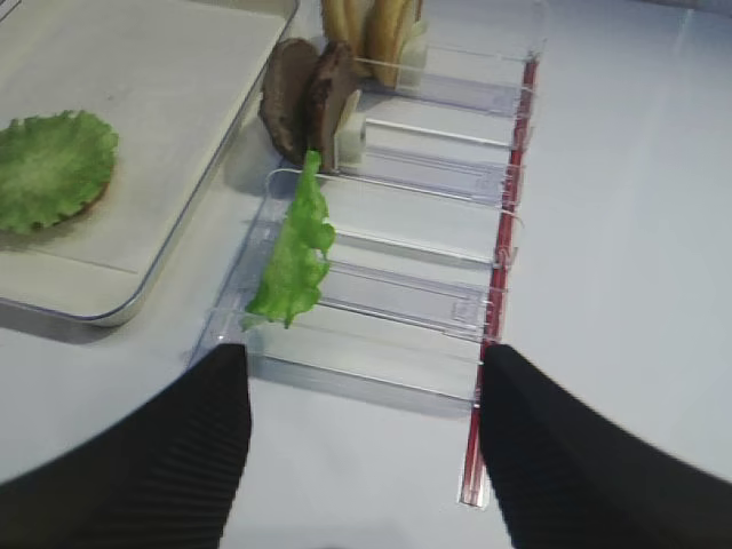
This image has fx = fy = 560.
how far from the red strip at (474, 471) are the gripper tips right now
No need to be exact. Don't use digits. two hundred twenty-eight millimetres
